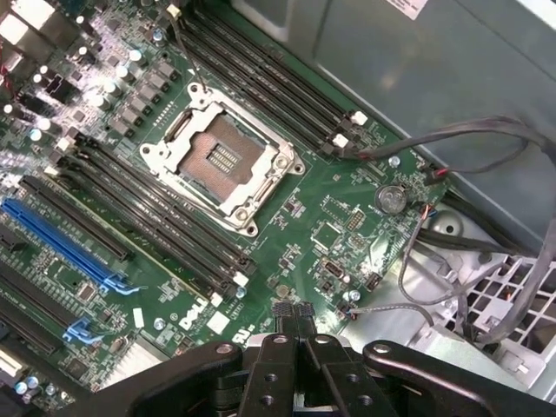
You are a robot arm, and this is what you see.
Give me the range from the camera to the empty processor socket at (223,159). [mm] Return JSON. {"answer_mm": 244}
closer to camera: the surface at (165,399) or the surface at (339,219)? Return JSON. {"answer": "surface at (165,399)"}
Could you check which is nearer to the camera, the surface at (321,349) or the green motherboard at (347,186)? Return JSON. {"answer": "surface at (321,349)"}
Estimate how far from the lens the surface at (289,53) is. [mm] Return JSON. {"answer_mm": 248}
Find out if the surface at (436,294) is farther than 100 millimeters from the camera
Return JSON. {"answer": true}
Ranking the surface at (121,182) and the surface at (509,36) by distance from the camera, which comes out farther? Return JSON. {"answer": "surface at (121,182)"}
